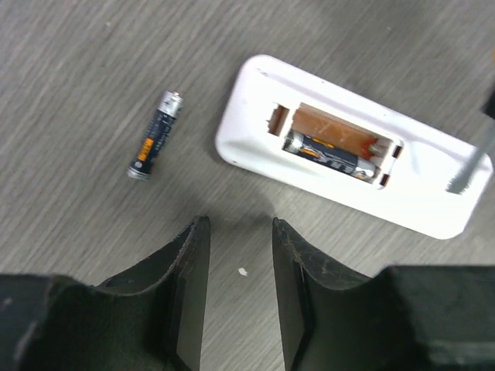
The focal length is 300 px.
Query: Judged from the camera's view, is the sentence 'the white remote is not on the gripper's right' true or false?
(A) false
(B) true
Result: (A)
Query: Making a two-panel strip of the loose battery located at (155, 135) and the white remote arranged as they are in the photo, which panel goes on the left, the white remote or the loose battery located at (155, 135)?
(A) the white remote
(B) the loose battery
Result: (B)
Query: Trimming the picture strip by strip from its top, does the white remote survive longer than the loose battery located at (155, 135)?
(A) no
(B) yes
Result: (B)
